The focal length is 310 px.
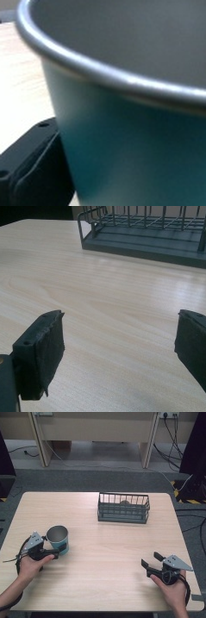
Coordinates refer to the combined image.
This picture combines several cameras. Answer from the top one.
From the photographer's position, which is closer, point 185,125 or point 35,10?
point 185,125

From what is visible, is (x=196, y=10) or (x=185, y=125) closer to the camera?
(x=185, y=125)

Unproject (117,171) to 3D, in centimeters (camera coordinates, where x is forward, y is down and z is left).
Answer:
(5.5, 1.2, -0.3)

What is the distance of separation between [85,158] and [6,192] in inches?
0.73

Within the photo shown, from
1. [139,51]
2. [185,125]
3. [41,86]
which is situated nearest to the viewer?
[185,125]

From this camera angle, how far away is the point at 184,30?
0.348 feet

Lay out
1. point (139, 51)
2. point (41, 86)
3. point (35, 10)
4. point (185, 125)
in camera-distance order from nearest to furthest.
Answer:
point (185, 125), point (35, 10), point (139, 51), point (41, 86)

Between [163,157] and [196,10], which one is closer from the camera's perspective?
[163,157]

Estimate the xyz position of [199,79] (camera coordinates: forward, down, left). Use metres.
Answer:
(0.103, -0.008, -0.033)

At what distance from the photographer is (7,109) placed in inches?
9.34

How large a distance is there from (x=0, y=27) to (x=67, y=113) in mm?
354

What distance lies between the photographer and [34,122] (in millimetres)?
223

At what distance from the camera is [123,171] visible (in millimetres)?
54

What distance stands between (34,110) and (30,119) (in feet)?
0.035

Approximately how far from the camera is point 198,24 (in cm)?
10.5

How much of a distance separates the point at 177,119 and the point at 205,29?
0.076m

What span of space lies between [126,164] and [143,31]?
0.050m

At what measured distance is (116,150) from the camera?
52 millimetres

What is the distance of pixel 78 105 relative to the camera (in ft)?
0.172

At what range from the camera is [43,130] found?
0.090 metres

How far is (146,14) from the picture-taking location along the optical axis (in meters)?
0.089

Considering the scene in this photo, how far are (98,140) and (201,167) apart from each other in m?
0.018

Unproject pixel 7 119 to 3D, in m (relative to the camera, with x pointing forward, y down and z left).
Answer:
(0.227, 0.011, 0.062)
